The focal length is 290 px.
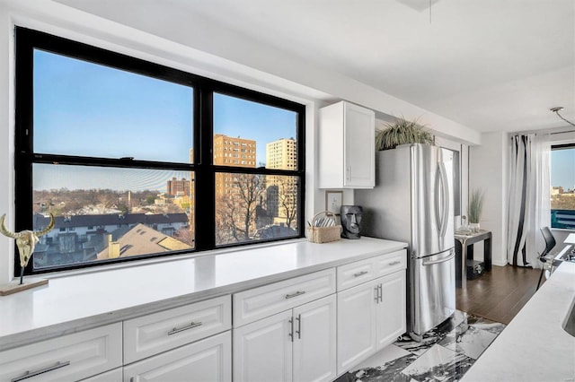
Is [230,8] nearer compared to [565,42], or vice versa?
[230,8]

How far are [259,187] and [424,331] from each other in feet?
6.29

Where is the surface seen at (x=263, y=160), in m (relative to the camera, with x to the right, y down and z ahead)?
(-0.21, -0.27, 2.55)

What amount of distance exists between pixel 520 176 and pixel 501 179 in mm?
310

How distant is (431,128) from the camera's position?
12.8ft

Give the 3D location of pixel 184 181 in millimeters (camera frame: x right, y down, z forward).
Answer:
(-743, -68, 2092)

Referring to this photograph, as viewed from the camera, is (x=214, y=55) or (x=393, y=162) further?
(x=393, y=162)

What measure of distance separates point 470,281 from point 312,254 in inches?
136

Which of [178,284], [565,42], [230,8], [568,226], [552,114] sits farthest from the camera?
[568,226]

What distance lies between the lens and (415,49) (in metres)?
2.23

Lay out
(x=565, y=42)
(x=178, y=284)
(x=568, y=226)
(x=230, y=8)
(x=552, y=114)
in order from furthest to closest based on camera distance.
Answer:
(x=568, y=226)
(x=552, y=114)
(x=565, y=42)
(x=230, y=8)
(x=178, y=284)

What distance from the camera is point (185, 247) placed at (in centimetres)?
208

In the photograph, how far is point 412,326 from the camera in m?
2.51

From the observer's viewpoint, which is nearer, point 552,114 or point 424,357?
point 424,357

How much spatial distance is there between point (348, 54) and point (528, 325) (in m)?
2.08

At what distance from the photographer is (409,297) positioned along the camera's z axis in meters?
2.54

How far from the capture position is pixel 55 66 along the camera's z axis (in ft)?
5.36

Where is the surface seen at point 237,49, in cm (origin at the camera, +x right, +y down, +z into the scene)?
(-35, -98, 201)

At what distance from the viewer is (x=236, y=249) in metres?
2.26

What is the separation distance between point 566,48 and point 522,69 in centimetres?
37

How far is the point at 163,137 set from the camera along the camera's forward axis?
200 cm

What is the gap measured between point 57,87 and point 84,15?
43 cm

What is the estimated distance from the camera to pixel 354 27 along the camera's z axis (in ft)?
6.38
